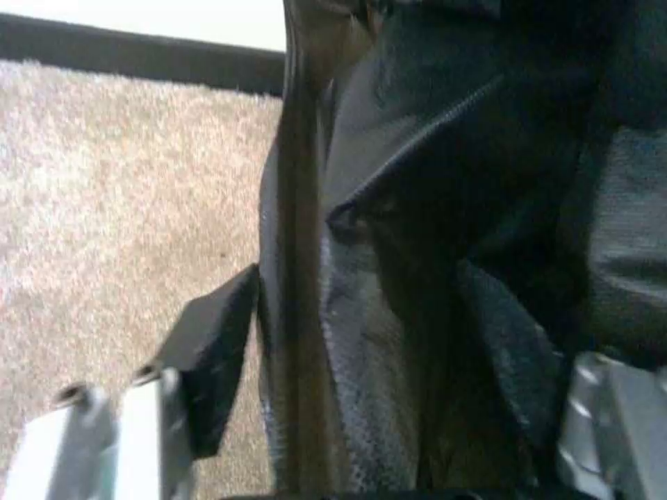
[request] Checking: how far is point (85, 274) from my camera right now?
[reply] 370 mm
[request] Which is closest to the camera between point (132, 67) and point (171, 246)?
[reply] point (171, 246)
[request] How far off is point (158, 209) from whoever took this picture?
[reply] 409 mm
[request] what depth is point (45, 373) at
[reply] 328 mm
